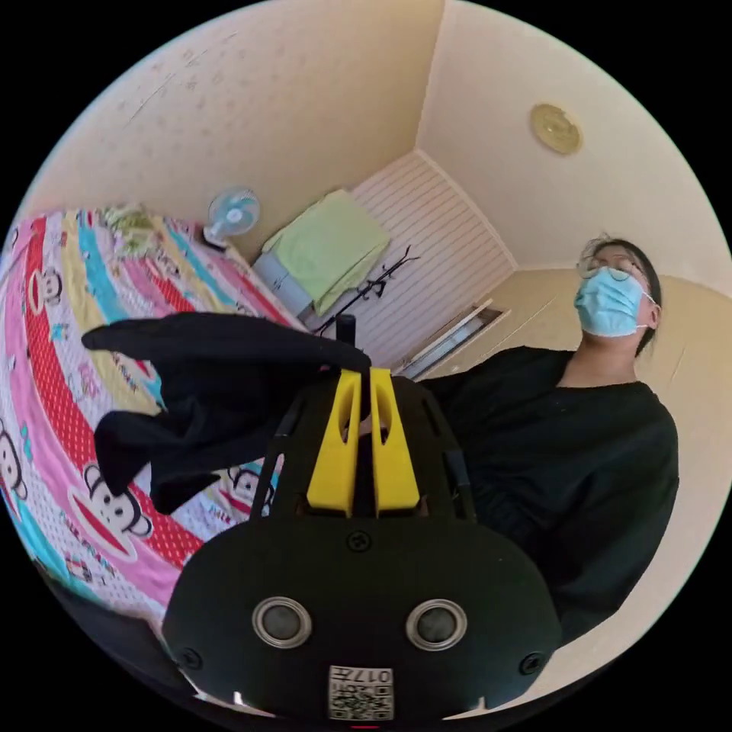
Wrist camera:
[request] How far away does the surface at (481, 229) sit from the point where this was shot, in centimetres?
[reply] About 236.0 cm from the camera.
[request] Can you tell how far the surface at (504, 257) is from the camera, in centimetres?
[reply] Around 251.3 cm.
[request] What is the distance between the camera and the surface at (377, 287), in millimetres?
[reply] Somewhere near 2646 mm.
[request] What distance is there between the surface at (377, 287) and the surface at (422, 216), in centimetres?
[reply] About 117.4 cm.
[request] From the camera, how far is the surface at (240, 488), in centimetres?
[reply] About 52.6 cm from the camera.
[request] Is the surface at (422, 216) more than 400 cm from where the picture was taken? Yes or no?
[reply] no
